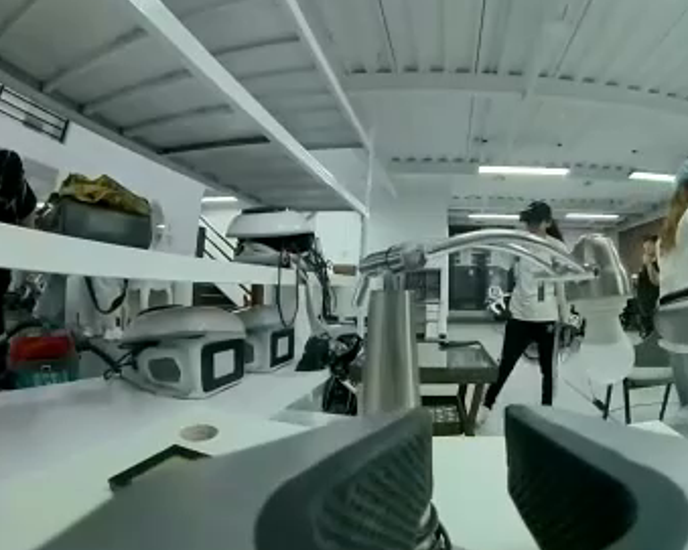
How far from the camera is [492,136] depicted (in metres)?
3.12

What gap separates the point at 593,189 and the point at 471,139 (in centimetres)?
196.3

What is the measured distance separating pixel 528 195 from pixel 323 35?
3406mm

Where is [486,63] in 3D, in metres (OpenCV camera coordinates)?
(1.036, -1.753, 1.981)

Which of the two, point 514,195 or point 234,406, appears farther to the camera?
point 514,195

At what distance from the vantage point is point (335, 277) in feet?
4.86

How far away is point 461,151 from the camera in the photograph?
11.954ft

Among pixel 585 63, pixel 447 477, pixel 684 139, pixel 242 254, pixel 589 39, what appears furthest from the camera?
pixel 684 139

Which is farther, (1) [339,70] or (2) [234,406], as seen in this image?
(1) [339,70]

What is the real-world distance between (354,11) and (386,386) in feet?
8.10

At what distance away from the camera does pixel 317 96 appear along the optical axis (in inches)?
52.49

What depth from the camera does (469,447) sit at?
37.5cm

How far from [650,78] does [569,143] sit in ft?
4.59

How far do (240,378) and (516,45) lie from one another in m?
2.67

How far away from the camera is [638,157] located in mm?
2595

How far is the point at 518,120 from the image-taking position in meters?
2.59

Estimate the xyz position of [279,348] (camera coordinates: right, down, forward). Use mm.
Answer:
(-270, 295, 1311)

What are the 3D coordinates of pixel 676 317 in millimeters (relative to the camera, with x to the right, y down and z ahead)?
(171, 28, 98)

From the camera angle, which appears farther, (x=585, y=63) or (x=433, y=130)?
(x=433, y=130)

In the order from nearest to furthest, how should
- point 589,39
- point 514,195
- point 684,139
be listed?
point 589,39 → point 684,139 → point 514,195

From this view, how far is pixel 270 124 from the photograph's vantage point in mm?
848

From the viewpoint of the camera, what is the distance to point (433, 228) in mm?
4647

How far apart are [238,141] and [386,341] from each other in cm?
104.4
